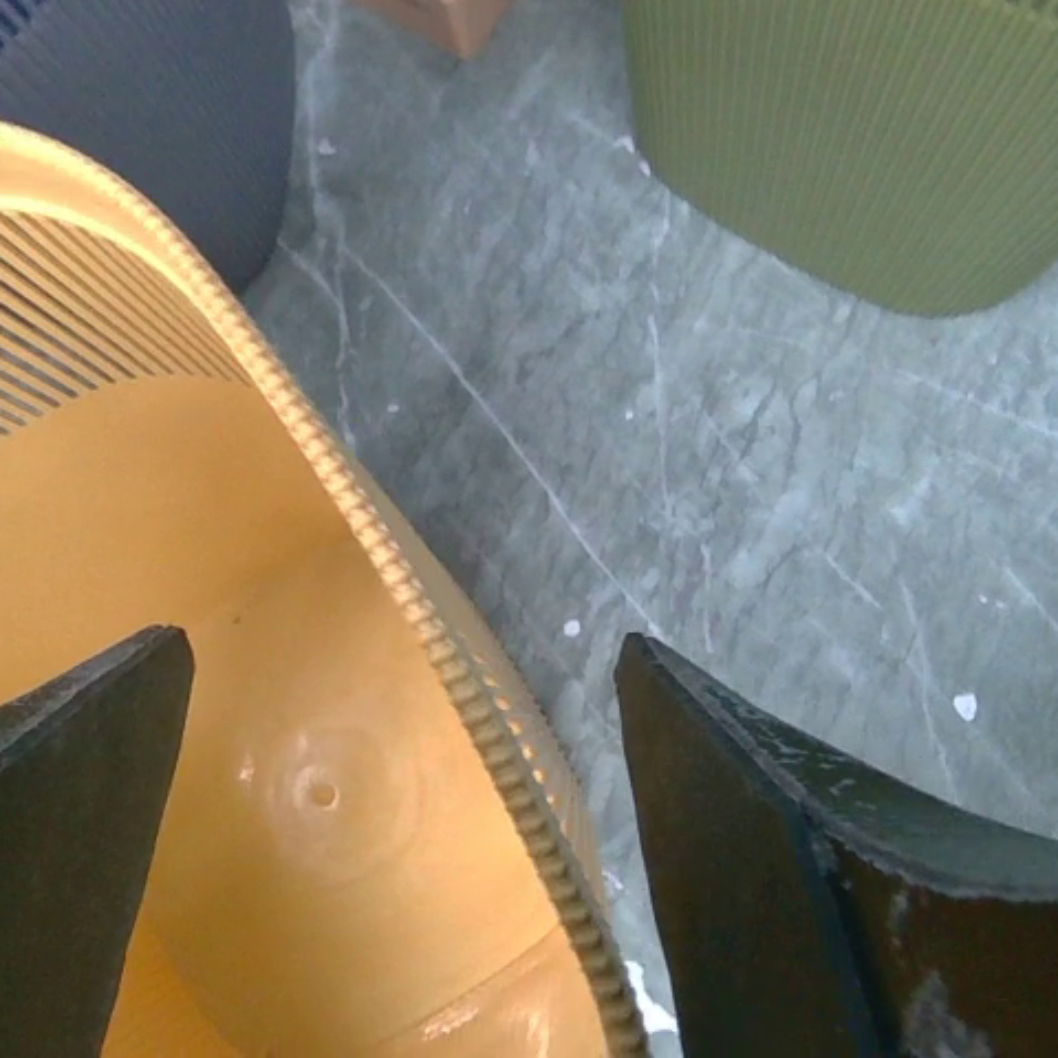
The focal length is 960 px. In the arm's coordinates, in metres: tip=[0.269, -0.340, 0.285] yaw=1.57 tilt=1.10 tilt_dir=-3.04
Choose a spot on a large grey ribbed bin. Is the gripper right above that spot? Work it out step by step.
Large grey ribbed bin: pixel (148, 78)
Where the gripper would land: (555, 700)
Gap right in the image ~ -0.126 m
Gap up in the image ~ 0.210 m
Image right, in the arm's axes = (cos(yaw), sin(yaw)) = (cos(1.57), sin(1.57)) = (0.001, 1.000)
Image up, in the arm's axes = (-sin(yaw), cos(yaw)) = (-1.000, 0.001)
Move = gap right * image right + gap up * image up = -0.126 * (0.001, 1.000) + 0.210 * (-1.000, 0.001) = (-0.210, -0.126) m
Goal = tip + move = (0.269, -0.340) + (-0.210, -0.126) = (0.059, -0.466) m
Length of the move = sqrt((-0.210)**2 + (-0.126)**2) = 0.245 m
Lined up (within 0.02 m)? 0.245 >= 0.02, so no
